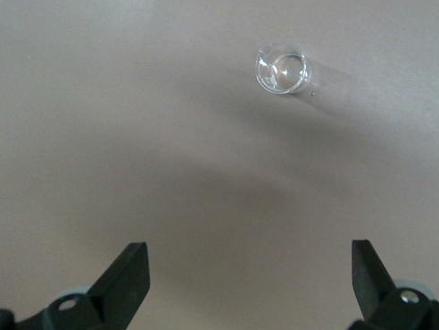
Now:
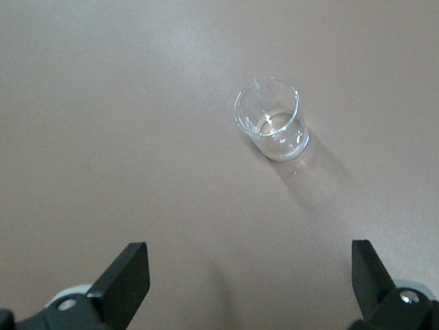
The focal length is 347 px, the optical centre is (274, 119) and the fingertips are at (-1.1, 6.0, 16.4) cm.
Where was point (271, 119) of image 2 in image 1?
[276, 65]
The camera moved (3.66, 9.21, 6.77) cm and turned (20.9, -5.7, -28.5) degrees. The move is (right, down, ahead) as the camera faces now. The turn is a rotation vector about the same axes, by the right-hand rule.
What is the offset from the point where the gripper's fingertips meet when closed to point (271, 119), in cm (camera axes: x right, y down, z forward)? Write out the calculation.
Same point in image 1: (276, 65)
Lens distortion: small
Corrected for the turn = (276, 65) rotated by (-20.9, 5.7, 28.5) degrees = (304, 204)
Disparity in y = 204 - 119 = 85 px
Pixels from centre = 204 - 119 = 85 px
Depth = (focal length · move down - pixels from centre · move ahead) / disparity = (347 · 9.21 - 85 · 6.77) / 85 = (3195.87 - 575.45) / 85 = 2620.42 / 85 = 30.8 cm
Right of the camera = (x - centre x) · depth / focal length = (271 - 274) · 30.8 / 347 = -0.3 cm
Down from the camera = (y - centre y) · depth / focal length = (119 - 119) · 30.8 / 347 = 0.0 cm
Offset = (right, down, depth) - fingertips = (-0.3, 0.0, 30.8) - (-1.1, 6.0, 16.4) = (0.8, -6.0, 14.4) cm
Would closing now pinch that exact spot? no
